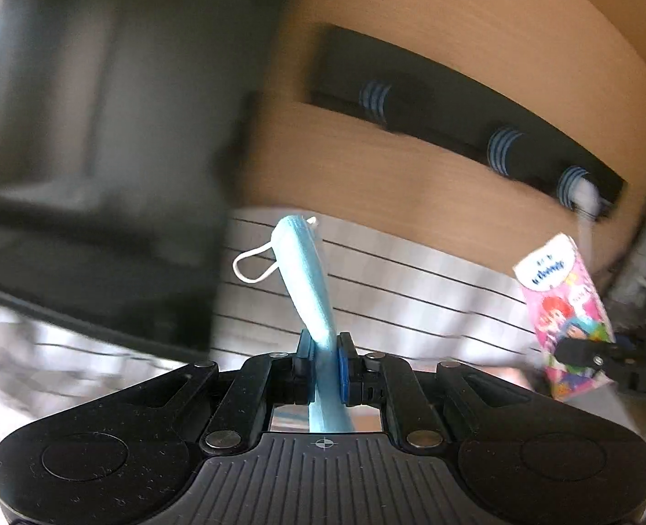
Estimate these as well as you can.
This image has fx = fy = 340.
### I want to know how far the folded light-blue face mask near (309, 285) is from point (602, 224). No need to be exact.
About 22 in.

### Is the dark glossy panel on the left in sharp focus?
No, it looks blurry

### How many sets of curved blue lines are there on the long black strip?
Three

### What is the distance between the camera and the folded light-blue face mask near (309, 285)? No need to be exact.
About 5 in.

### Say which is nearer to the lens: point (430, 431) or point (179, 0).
Point (430, 431).

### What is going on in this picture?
A black gripper holds a folded light-blue face mask by its end above a white surface with dark stripes, with a black power strip, a colourful packet and a dark screen-like panel nearby.

